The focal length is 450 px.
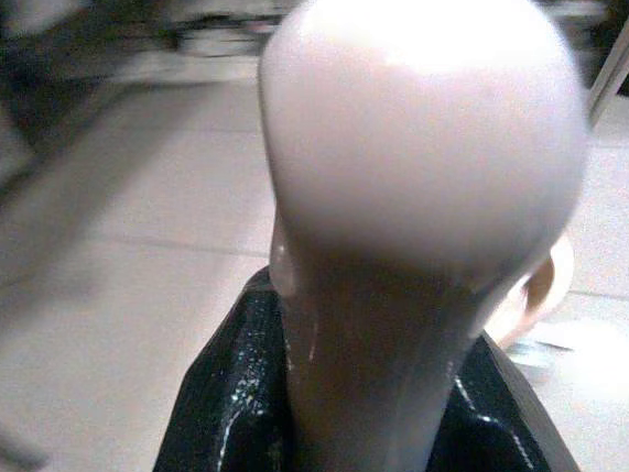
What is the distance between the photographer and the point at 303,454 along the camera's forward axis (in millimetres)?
61

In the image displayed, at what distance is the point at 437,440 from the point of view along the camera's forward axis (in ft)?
0.198

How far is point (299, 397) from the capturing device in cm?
5.8

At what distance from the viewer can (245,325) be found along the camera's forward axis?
0.208 feet

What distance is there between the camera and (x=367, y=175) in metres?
0.054

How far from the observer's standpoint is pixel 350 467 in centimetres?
5.8

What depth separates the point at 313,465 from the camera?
2.41 inches

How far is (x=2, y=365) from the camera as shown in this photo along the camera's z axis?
861 mm
